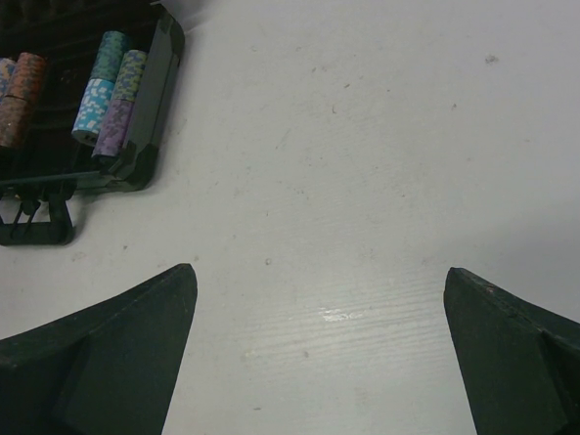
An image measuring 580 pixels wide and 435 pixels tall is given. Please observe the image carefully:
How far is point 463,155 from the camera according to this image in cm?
33.5

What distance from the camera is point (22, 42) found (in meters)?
0.606

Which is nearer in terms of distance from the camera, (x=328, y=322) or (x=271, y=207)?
(x=328, y=322)

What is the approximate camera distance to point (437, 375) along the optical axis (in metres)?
0.289

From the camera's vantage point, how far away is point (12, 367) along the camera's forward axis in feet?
0.216

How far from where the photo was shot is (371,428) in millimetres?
296

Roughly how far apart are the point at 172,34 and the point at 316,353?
39.2 centimetres

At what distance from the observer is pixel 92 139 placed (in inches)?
19.72

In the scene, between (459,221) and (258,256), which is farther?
(258,256)

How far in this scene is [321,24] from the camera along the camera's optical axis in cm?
45.2

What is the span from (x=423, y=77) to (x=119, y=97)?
12.63 inches

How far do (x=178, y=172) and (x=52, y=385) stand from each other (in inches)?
15.87

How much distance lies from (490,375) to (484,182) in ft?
0.817

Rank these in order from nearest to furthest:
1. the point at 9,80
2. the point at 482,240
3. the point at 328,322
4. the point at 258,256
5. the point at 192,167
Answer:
the point at 482,240 → the point at 328,322 → the point at 258,256 → the point at 192,167 → the point at 9,80

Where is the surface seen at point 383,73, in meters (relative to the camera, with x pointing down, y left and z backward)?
(-0.136, -0.089, -0.396)

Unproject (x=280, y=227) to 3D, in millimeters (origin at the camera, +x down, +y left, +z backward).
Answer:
(9, 8, -386)

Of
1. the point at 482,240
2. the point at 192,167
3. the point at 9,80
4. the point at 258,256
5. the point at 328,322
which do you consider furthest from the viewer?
the point at 9,80

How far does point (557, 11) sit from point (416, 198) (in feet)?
0.673

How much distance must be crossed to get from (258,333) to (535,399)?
0.966 feet

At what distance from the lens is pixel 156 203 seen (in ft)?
1.512

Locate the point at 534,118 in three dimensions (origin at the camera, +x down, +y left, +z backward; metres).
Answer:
(-0.079, -0.194, -0.320)

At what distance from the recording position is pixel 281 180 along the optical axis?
0.403m
